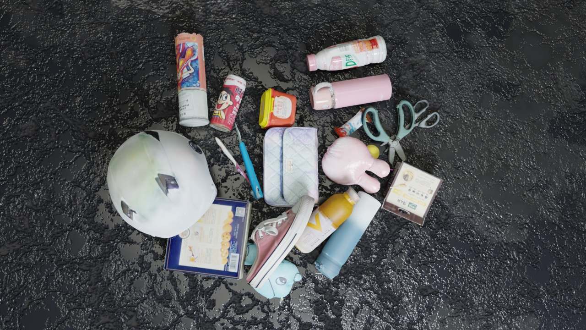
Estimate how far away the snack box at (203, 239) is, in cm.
98.2
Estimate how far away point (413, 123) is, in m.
1.079
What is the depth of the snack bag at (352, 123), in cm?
106.6
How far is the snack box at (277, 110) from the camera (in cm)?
102.6
